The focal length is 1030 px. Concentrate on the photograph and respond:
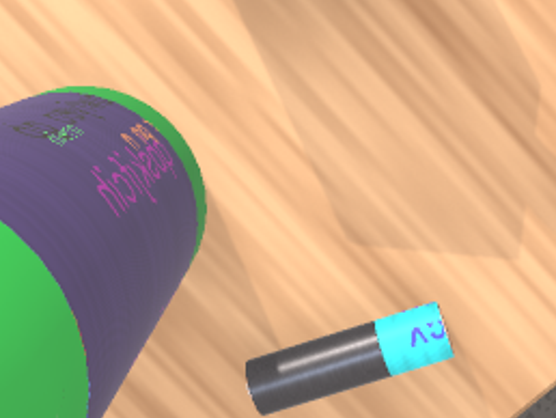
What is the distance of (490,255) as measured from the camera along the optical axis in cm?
25.5

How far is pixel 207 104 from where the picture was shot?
0.25 m

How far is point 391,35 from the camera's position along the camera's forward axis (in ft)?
0.80

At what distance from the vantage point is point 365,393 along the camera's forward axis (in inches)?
10.46

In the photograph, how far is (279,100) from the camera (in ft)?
0.82

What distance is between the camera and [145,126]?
0.769ft

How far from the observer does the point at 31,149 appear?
0.578 ft

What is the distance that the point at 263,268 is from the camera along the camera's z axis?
0.854 ft
